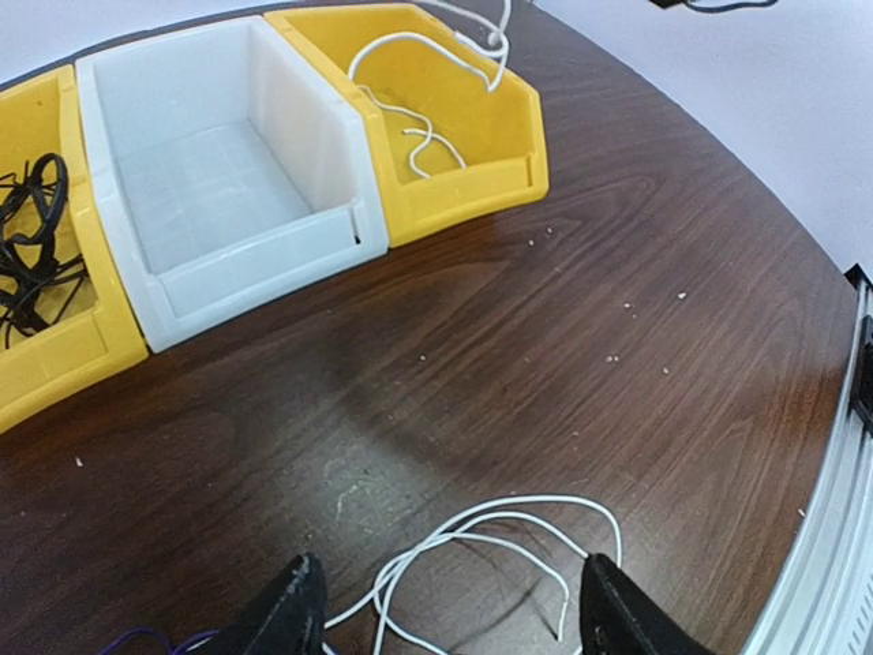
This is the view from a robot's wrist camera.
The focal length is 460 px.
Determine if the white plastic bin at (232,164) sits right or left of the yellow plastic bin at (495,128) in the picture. Left.
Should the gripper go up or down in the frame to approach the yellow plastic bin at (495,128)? Up.
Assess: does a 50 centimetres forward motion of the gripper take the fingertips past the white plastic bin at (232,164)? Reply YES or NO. YES.
